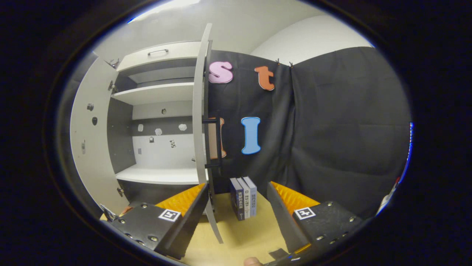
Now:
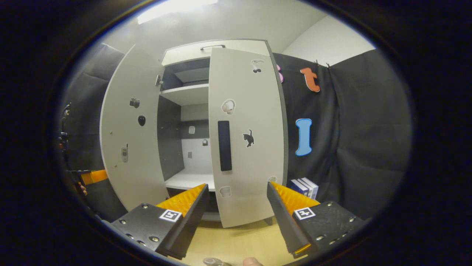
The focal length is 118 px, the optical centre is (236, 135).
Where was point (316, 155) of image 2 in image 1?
[266, 154]
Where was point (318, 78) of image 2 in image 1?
[275, 76]
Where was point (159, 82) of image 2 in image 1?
[111, 87]
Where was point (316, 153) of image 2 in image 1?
[265, 151]
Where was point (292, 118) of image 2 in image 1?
[238, 116]
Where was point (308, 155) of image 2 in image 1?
[256, 154]
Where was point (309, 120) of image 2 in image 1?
[257, 119]
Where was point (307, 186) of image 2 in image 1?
[244, 185]
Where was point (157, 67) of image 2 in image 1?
[111, 73]
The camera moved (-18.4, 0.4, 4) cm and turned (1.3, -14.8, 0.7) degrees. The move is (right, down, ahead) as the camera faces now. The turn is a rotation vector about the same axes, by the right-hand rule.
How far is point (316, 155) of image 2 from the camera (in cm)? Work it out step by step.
Match in image 1: (266, 154)
Lens distortion: too large to triangulate
Estimated depth ≈ 81.4 cm
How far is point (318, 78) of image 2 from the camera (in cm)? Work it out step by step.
Match in image 1: (275, 76)
Lens distortion: too large to triangulate
Estimated depth ≈ 76.8 cm
